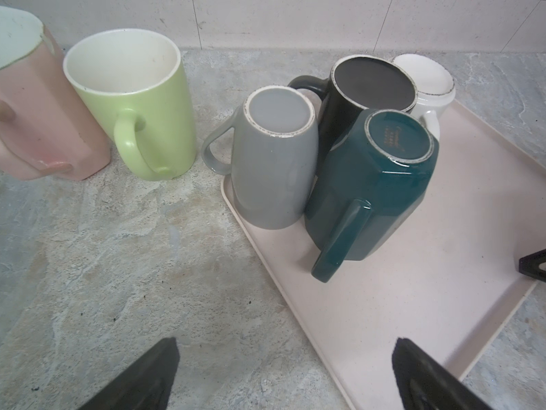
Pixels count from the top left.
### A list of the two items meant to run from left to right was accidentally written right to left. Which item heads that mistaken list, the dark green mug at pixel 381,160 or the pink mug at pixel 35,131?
The dark green mug

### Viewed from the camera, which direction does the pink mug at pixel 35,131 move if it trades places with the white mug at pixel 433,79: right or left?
Right

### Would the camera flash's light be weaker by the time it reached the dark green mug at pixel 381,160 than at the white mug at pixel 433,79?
No

